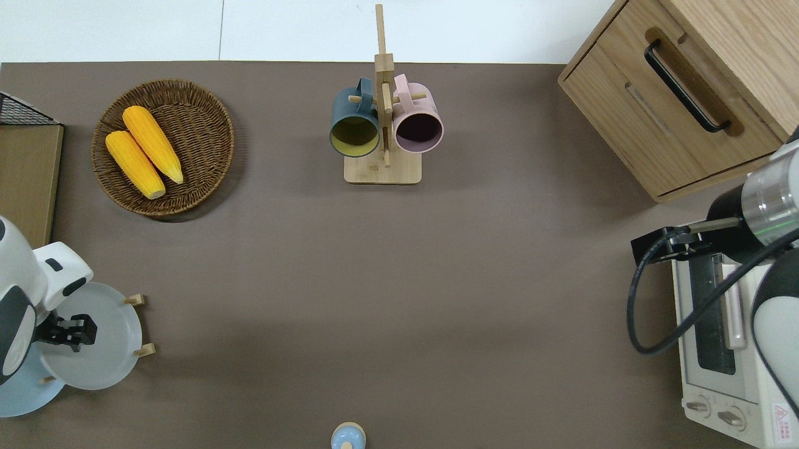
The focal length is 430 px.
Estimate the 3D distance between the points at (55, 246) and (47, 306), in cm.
8.3
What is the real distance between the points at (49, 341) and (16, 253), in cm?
24.3
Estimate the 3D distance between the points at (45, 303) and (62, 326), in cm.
10.3
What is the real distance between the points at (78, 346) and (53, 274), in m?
0.19
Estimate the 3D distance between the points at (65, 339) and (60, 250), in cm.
15.2
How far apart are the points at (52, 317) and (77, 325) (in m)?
0.04
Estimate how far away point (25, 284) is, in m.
0.46
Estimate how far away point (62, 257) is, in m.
0.56
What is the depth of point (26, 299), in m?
0.44
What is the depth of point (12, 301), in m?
0.42
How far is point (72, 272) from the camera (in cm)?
55.1
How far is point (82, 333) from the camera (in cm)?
61.0
